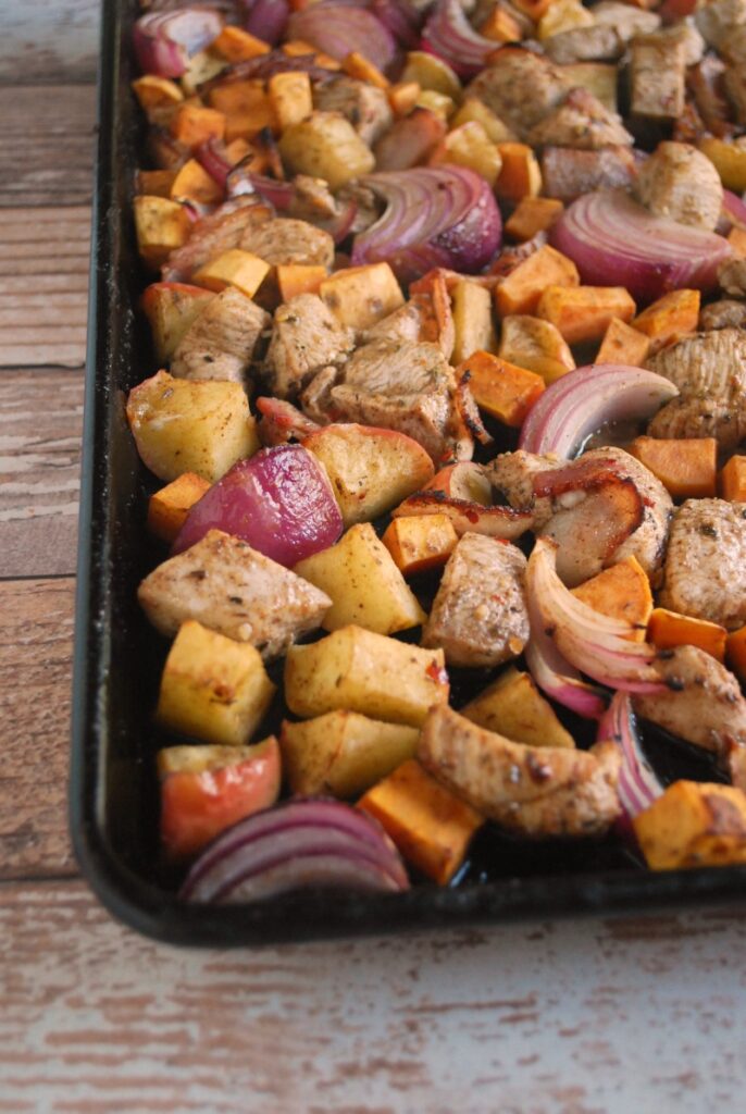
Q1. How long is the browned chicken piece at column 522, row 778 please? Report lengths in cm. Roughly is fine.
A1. approx. 5 centimetres

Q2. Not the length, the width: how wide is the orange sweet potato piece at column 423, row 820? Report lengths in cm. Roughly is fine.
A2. approx. 2 centimetres

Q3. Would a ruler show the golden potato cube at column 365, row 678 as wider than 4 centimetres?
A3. no

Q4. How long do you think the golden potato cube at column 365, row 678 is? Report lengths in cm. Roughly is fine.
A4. approx. 4 centimetres

